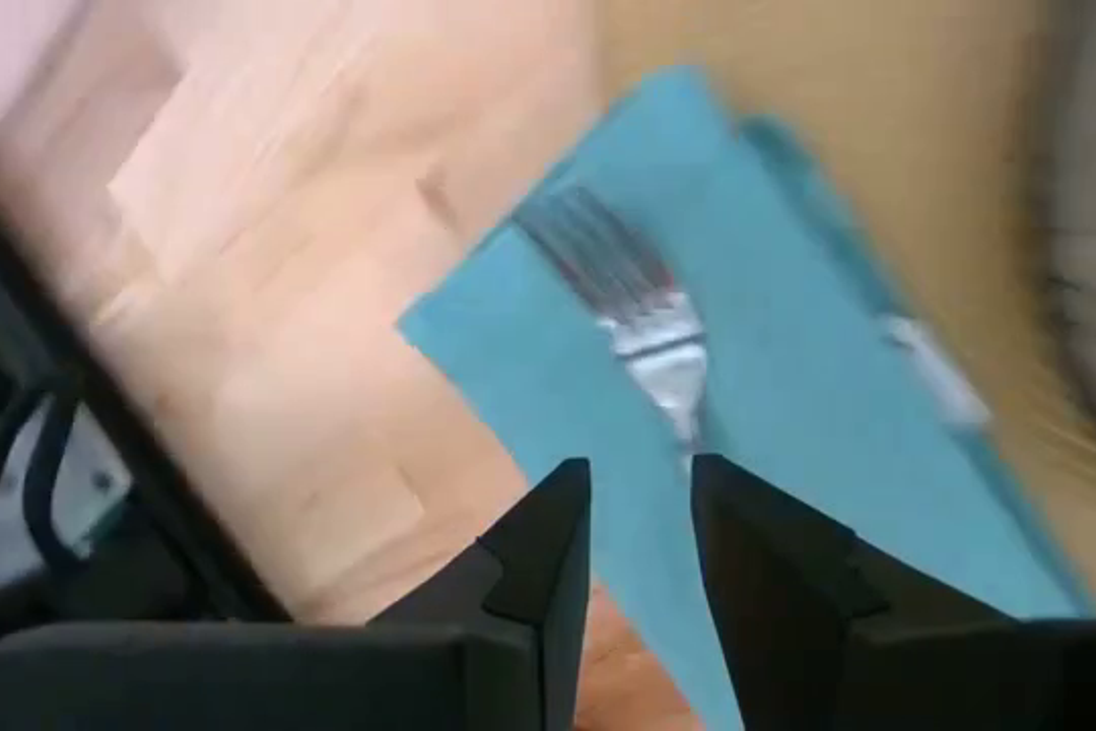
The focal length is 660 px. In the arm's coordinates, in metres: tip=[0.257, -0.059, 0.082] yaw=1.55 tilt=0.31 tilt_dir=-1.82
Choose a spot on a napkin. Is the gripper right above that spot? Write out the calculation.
Napkin: pixel (780, 386)
Where the gripper would land: (704, 365)
Error right in the picture ≈ 0.020 m
Error up in the picture ≈ -0.004 m
Picture right, in the arm's axes = (cos(yaw), sin(yaw)) = (cos(1.55), sin(1.55)) = (0.021, 1.000)
Picture up, in the arm's axes = (-sin(yaw), cos(yaw)) = (-1.000, 0.021)
Move = error right × picture right + error up × picture up = 0.020 × (0.021, 1.000) + (-0.004) × (-1.000, 0.021) = (0.004, 0.020) m
Goal = tip + move = (0.257, -0.059) + (0.004, 0.020) = (0.261, -0.039) m
Length of the move = √(0.004² + 0.020²) = 0.02040 m
Lined up (within 0.02 m)? 0.02040 ≥ 0.02, so no
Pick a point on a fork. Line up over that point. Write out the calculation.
Fork: pixel (638, 327)
Where the gripper would land: (704, 365)
Error right in the picture ≈ -0.019 m
Error up in the picture ≈ 0.010 m
Picture right, in the arm's axes = (cos(yaw), sin(yaw)) = (cos(1.55), sin(1.55)) = (0.021, 1.000)
Picture up, in the arm's axes = (-sin(yaw), cos(yaw)) = (-1.000, 0.021)
Move = error right × picture right + error up × picture up = -0.019 × (0.021, 1.000) + 0.010 × (-1.000, 0.021) = (-0.010, -0.019) m
Goal = tip + move = (0.257, -0.059) + (-0.010, -0.019) = (0.247, -0.078) m
Length of the move = √((-0.010)² + (-0.019)²) = 0.021 m
Already lined up (within 0.02 m)? 0.021 ≥ 0.02, so no
